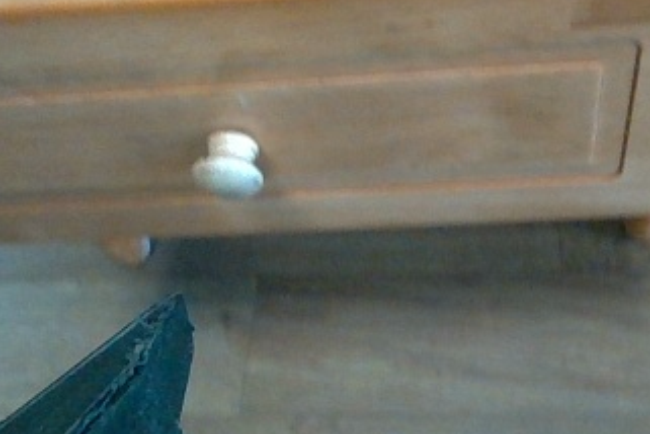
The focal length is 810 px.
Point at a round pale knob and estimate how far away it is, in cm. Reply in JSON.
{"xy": [227, 173], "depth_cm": 29.4}
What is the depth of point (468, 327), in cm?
60.4
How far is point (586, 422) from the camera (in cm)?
55.5
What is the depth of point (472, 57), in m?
0.27
